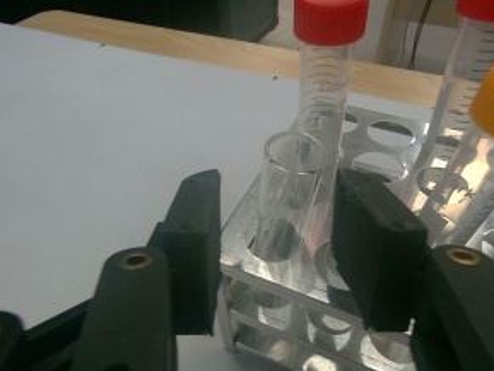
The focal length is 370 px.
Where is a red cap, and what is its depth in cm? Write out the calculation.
Pixel: (330, 21)
Opposite edges: (294, 23), (364, 23)
Apparent span = 364 - 294 = 70 px
Physical span ~ 2.0 cm
Depth = focal length * physical span / apparent span = 370 * 2.0 / 70 = 10.6 cm
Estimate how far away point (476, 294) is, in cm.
6.3
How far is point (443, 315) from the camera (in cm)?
6.5
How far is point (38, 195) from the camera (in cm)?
24.3
